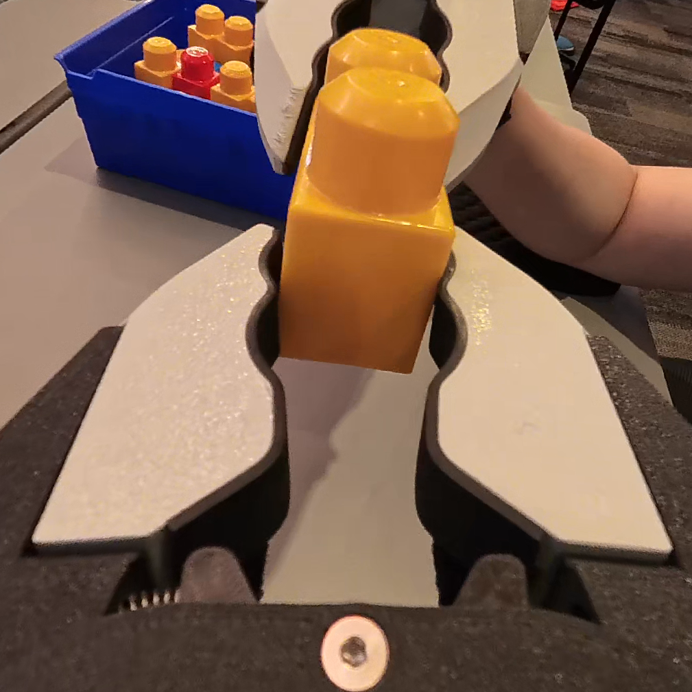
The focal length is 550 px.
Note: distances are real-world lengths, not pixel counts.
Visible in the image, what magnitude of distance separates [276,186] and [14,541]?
0.40 m

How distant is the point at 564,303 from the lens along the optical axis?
0.47m

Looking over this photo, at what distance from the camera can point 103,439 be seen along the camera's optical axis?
3.03 inches

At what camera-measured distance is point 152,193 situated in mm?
467

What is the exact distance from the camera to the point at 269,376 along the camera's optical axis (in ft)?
0.29

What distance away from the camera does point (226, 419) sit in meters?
0.08

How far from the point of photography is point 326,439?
14.00 inches

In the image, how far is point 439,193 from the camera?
0.11m

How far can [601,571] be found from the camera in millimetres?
64

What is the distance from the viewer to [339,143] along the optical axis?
0.09 metres

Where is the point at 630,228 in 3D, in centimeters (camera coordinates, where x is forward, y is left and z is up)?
(40.8, -21.8, 9.4)

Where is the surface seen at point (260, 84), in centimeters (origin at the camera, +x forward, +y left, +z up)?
(14.6, 2.4, 7.5)

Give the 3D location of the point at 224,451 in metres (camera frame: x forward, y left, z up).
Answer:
(0.076, 0.016, -0.013)

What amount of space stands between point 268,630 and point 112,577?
0.063ft

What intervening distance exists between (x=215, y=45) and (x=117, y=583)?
1.810 feet
